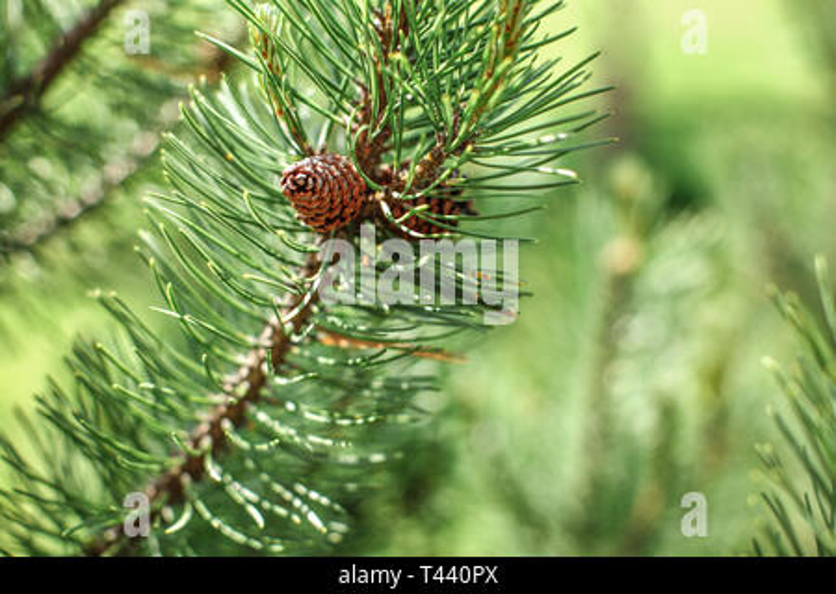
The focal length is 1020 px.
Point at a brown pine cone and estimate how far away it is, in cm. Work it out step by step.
Location: (326, 192)
Edges: (285, 171), (361, 208)
Apparent size = √((361 − 285)² + (208 − 171)²) = 85 px
Physical size ≈ 3.3 cm
Distance = focal length × physical size / apparent size = 1020 × 3.3 / 85 = 39.6 cm
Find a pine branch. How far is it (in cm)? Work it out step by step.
Location: (227, 409)
Edges: (104, 554), (316, 257)
Apparent size = √((316 − 104)² + (554 − 257)²) = 365 px
Physical size ≈ 16.1 cm
Distance = focal length × physical size / apparent size = 1020 × 16.1 / 365 = 45.0 cm
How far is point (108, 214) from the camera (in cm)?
59.5
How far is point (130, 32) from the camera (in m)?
0.555
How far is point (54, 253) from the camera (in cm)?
59.8
